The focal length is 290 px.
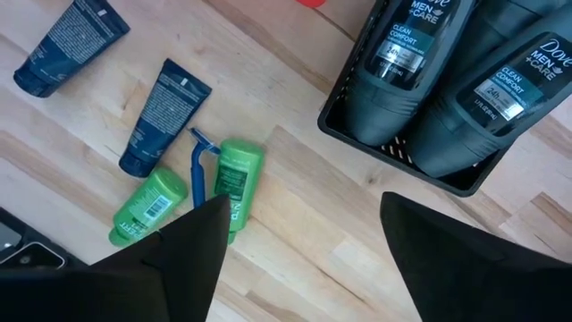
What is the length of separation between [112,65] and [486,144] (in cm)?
29.1

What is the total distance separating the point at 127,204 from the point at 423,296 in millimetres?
266

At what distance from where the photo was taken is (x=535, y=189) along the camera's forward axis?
233mm

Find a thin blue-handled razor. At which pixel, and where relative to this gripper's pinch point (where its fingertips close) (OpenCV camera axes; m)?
[197, 170], offset (-0.085, -0.009, 0.143)

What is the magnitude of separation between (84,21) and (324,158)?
229 mm

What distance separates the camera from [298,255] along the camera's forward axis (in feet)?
0.95

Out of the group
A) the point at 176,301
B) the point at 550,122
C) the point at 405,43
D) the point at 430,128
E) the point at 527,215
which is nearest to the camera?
the point at 176,301

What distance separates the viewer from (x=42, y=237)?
0.33 metres

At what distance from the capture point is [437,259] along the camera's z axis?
82mm

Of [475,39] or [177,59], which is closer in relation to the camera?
[475,39]

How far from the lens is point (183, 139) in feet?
0.87

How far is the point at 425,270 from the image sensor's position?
3.42 inches

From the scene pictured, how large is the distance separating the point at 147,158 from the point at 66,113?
0.342 feet

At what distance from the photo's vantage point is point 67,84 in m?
0.27

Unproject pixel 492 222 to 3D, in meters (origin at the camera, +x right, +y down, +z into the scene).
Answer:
(0.178, 0.053, 0.247)

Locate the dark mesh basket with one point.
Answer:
(396,153)

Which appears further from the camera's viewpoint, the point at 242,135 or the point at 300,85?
the point at 242,135

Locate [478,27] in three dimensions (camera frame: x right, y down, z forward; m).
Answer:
(0.115, -0.078, 0.170)

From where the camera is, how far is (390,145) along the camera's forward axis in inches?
7.69
